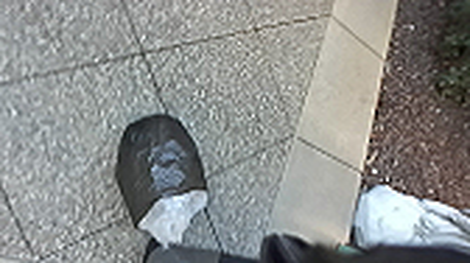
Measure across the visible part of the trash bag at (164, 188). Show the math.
Real size ≈ 39.1 cm
Opposite edges: (142, 122), (181, 239)
Size in the image = √((181 − 142)² + (239 − 122)²) = 123 px
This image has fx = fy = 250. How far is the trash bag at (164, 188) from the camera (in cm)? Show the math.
Depth = focal length × real size ÷ size in the image = 250 × 39.1 ÷ 123 = 79.5 cm
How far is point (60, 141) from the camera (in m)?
0.834
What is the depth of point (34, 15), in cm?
85.3
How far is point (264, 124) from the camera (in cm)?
120.6
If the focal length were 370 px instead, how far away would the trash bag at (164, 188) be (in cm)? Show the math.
Depth = focal length × real size ÷ size in the image = 370 × 39.1 ÷ 123 = 117.6 cm
